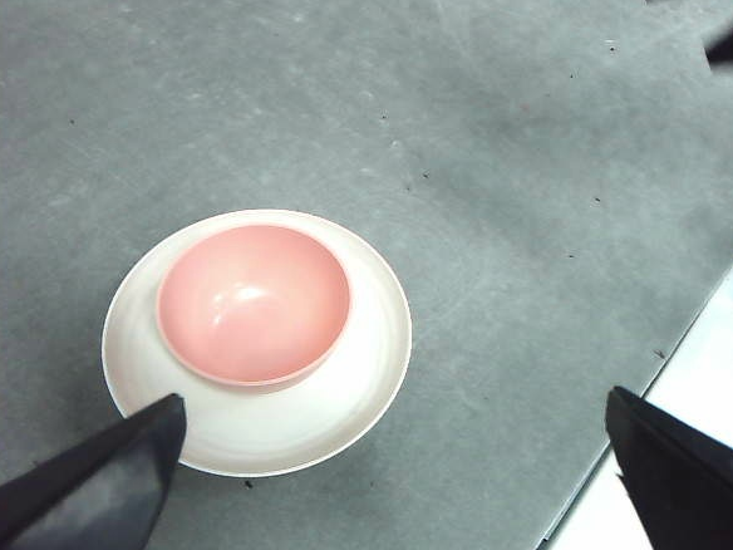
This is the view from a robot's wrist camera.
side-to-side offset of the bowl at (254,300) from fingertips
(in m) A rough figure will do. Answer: Estimate: 0.11m left.
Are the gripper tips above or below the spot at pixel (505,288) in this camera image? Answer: The gripper tips appear below the spot at pixel (505,288) in the camera image.
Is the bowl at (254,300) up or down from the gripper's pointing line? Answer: The gripper should go down.
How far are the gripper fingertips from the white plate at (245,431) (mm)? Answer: Estimated at 267mm.
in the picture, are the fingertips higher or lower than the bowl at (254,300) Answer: In the picture, the fingertips appear lower than the bowl at (254,300).
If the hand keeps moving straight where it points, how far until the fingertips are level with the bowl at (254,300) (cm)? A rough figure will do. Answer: 28cm forward.
